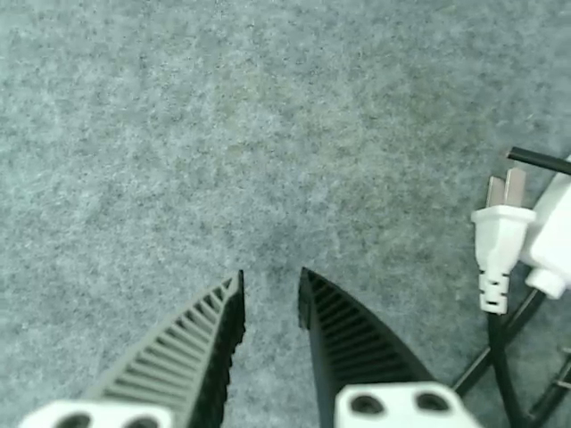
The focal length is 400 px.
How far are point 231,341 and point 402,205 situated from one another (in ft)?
0.27

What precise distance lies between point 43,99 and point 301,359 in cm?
14.1

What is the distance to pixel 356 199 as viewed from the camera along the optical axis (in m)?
0.15

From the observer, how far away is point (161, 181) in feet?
0.51

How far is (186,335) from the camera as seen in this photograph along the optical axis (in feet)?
0.32

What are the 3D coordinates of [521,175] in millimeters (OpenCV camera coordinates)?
(83, -12, 138)

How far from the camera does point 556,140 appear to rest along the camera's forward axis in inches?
6.13

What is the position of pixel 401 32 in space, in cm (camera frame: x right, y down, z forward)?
(4.9, -7.0, 16.2)

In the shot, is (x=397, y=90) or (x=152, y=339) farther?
(x=397, y=90)

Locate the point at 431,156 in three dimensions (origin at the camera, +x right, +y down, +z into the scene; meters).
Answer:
(0.059, -0.020, 0.155)

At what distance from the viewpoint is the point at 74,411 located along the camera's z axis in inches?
2.79

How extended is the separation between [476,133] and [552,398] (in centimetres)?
9.8

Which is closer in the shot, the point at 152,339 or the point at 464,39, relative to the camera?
the point at 152,339

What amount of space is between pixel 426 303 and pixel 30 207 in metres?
0.15

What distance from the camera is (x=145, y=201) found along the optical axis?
6.08 inches

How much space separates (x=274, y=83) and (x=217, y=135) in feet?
0.10

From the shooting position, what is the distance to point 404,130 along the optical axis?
157 mm

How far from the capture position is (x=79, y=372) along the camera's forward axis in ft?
0.48

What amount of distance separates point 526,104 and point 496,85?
0.045 feet

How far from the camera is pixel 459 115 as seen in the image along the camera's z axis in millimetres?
157
